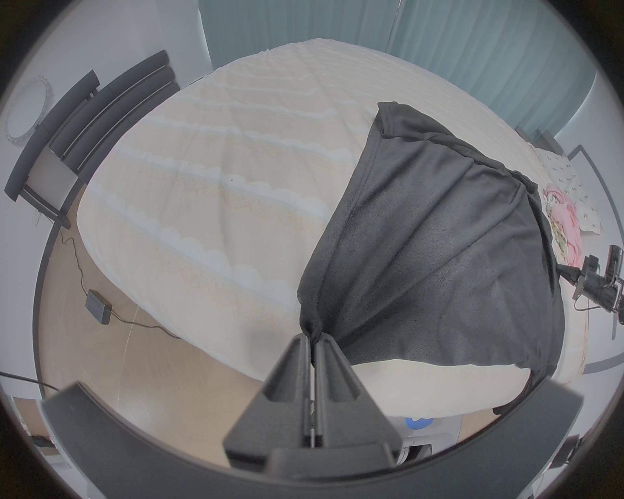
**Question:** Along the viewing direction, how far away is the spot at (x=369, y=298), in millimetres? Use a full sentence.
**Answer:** The distance from the camera to the spot at (x=369, y=298) is 115 mm.

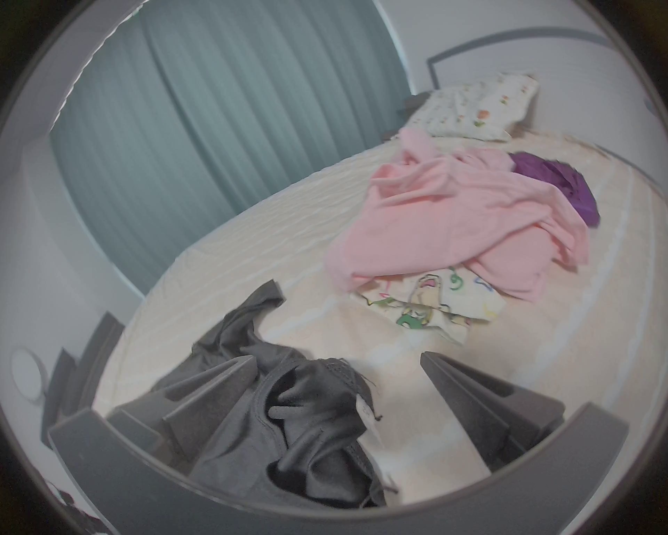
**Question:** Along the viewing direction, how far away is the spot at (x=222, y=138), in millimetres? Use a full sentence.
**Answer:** The distance from the camera to the spot at (x=222, y=138) is 971 mm.

